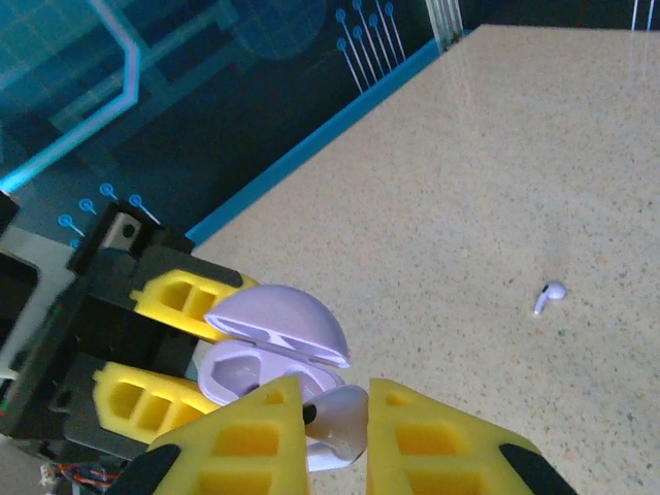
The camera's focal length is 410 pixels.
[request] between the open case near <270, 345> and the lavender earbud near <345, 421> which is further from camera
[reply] The open case is more distant.
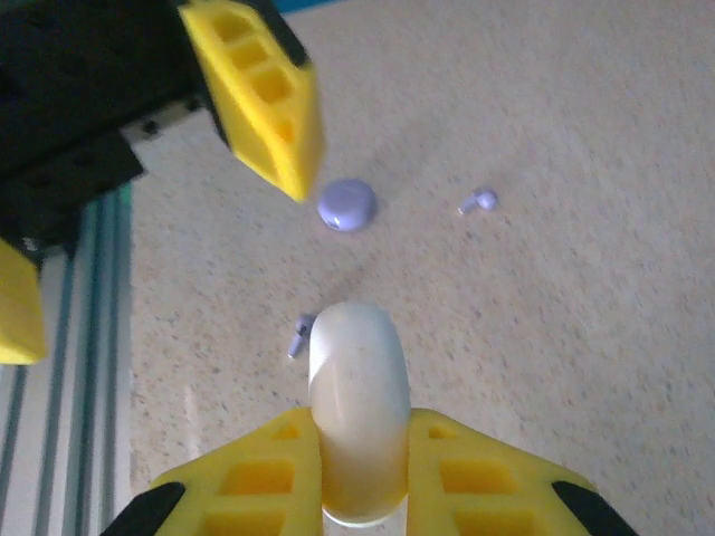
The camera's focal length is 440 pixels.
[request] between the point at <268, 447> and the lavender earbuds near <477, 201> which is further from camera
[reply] The lavender earbuds near <477, 201> is more distant.
